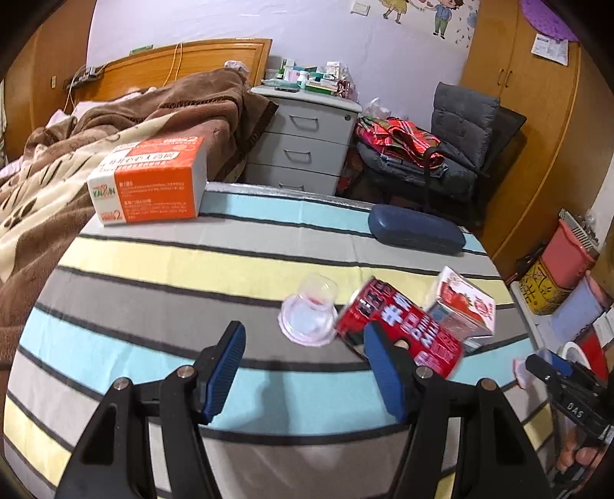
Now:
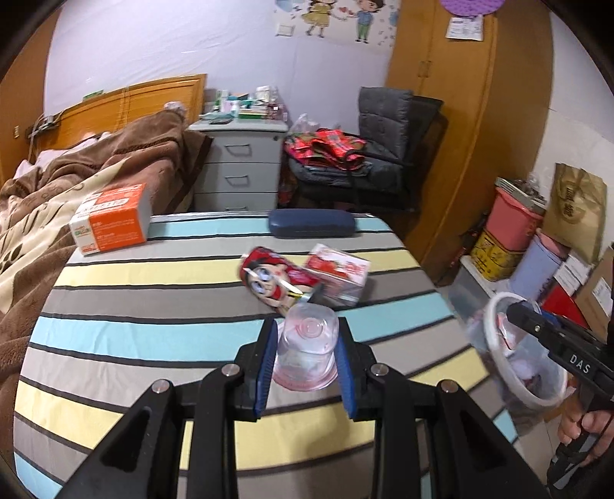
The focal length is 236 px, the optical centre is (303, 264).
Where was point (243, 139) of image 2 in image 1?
[311, 112]
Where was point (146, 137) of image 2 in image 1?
[200, 93]
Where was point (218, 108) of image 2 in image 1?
[281, 77]
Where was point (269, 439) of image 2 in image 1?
out of view
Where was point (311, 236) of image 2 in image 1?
[418, 248]
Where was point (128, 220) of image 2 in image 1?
[176, 184]
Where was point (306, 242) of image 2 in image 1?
[414, 255]
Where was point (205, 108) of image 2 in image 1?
[266, 74]
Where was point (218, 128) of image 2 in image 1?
[285, 95]
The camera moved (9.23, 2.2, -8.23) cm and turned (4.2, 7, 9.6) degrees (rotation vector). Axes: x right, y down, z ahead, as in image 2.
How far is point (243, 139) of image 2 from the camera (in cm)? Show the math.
Match in image 1: (311, 112)
Lens distortion: too large to triangulate
Estimated depth ~ 80.8 cm
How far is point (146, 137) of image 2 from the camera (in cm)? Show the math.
Match in image 1: (200, 93)
Lens distortion: too large to triangulate
Estimated depth ~ 64.9 cm
